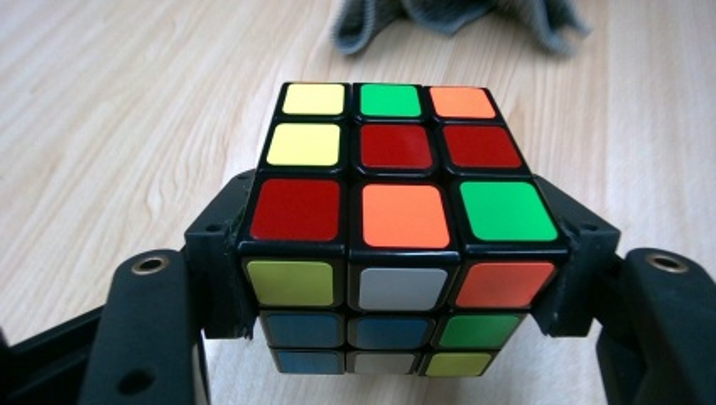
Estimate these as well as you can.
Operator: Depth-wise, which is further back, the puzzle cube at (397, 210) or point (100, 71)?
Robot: point (100, 71)
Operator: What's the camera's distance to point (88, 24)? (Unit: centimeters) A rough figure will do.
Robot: 27
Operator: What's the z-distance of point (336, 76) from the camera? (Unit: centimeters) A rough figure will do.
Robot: 21
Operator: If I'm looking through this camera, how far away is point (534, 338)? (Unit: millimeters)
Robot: 125
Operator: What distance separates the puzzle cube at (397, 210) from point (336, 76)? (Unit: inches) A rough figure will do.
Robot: 6
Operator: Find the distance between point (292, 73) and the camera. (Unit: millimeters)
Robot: 213
